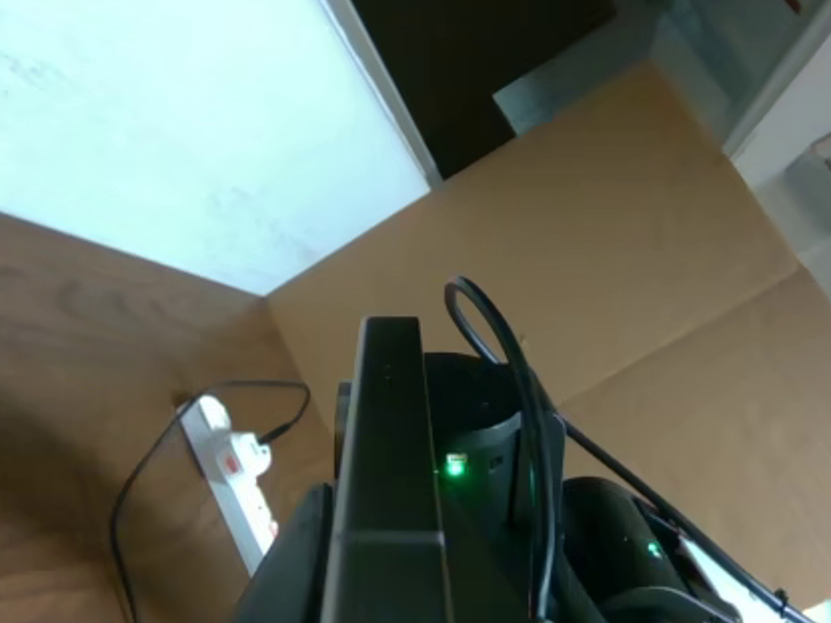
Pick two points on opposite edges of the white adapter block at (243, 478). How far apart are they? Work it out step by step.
Actual size ≈ 6.3 cm
Endpoints: (213, 492), (270, 466)
Apparent size = √((270 - 213)² + (492 - 466)²) = 63 px
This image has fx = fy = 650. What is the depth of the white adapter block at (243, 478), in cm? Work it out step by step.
Depth = focal length × actual size / apparent size = 650 × 6.3 / 63 = 65.0 cm
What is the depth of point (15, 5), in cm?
42.6
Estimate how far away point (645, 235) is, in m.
0.984
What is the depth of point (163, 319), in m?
0.777
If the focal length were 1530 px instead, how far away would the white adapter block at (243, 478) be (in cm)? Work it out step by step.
Depth = focal length × actual size / apparent size = 1530 × 6.3 / 63 = 153.0 cm
